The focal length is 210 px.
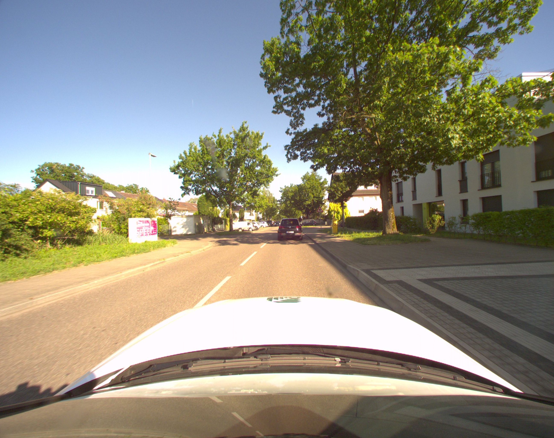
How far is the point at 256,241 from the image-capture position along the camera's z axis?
14.6 m

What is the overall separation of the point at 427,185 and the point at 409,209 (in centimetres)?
351

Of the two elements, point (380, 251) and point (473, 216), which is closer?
point (380, 251)

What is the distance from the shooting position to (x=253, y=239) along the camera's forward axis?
1659cm

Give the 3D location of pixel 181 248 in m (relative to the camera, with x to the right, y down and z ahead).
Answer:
(-5.55, 1.68, 11.59)

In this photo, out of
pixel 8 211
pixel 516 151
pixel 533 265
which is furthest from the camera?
pixel 516 151

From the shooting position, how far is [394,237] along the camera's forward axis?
11.0 m

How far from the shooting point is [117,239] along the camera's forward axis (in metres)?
12.2

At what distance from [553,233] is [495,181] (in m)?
8.88

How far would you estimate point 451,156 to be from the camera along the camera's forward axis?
11.9 metres

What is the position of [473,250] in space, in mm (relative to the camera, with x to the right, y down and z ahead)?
(6362, 1086, 6861)

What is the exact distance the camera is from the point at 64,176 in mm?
48573

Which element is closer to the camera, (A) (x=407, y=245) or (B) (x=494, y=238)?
(A) (x=407, y=245)

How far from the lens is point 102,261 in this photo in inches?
309

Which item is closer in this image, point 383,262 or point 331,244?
point 383,262

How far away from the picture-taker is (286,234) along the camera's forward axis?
1437 centimetres

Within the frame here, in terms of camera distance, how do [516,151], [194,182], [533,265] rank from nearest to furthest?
[533,265] < [516,151] < [194,182]

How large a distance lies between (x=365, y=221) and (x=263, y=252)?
56.9ft

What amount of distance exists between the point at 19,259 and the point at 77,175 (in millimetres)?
57986

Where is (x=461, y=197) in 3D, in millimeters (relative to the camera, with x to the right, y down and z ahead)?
(13821, -1533, 15824)

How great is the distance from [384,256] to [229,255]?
607cm

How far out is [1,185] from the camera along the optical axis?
6854 mm

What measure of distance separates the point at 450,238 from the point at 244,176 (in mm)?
23630
